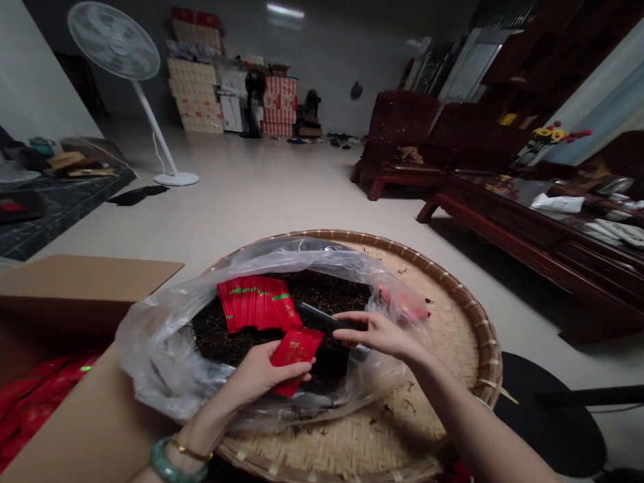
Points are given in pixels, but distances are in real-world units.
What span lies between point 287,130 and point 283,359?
5017mm

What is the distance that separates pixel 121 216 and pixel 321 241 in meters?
1.502

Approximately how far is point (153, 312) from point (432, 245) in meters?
1.812

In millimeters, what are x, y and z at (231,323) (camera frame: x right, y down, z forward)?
(-158, 191, 374)

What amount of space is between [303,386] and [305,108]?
5.766 metres

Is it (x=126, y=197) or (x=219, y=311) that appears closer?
(x=219, y=311)

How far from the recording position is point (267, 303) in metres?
0.414

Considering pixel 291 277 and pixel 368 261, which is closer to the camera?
pixel 368 261

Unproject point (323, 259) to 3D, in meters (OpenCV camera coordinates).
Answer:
(0.004, 0.050, 0.442)

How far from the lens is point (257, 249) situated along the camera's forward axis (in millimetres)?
489

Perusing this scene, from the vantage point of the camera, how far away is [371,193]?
205.9 centimetres

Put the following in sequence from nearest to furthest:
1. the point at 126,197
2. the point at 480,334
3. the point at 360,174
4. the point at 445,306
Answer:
the point at 480,334 → the point at 445,306 → the point at 126,197 → the point at 360,174

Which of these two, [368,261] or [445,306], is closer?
[368,261]

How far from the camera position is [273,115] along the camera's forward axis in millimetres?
4055

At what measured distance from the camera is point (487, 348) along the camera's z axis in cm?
42.9

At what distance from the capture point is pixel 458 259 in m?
1.604

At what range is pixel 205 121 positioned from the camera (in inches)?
141.67

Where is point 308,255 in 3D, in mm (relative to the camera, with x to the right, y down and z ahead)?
(-27, 37, 435)

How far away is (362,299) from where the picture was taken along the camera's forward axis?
467mm

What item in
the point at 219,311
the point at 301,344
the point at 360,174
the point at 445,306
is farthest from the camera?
the point at 360,174

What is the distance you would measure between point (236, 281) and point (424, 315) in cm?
38.7

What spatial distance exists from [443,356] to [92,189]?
86.36 inches

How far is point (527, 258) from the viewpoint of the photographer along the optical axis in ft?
3.845
